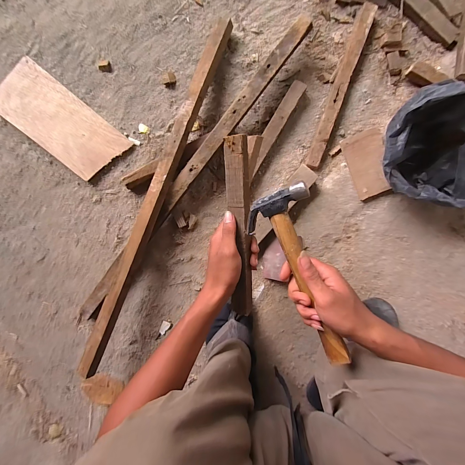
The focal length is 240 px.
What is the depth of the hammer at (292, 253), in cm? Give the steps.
Opposite edges: (291, 185), (336, 365)
Real size across the view ≈ 24.6 cm
Apparent size = √((336 - 291)² + (365 - 185)²) = 186 px
Distance from the camera = focal length · real size / apparent size = 240 · 24.6 / 186 = 31.7 cm
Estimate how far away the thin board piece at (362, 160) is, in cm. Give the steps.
Opposite edges: (358, 133), (380, 194)
Real size across the view ≈ 13.4 cm
Apparent size = √((380 - 358)² + (194 - 133)²) = 65 px
Distance from the camera = focal length · real size / apparent size = 240 · 13.4 / 65 = 49.5 cm
